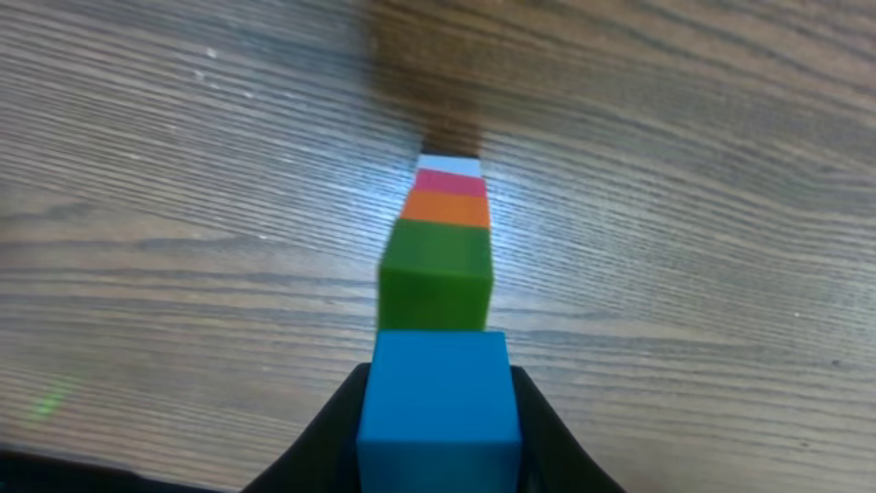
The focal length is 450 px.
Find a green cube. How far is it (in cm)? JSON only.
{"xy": [435, 264], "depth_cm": 10.2}
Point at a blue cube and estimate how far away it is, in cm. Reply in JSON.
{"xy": [440, 426], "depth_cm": 7.1}
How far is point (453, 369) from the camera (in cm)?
8.1
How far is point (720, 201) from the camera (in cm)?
19.3
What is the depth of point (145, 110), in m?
0.19
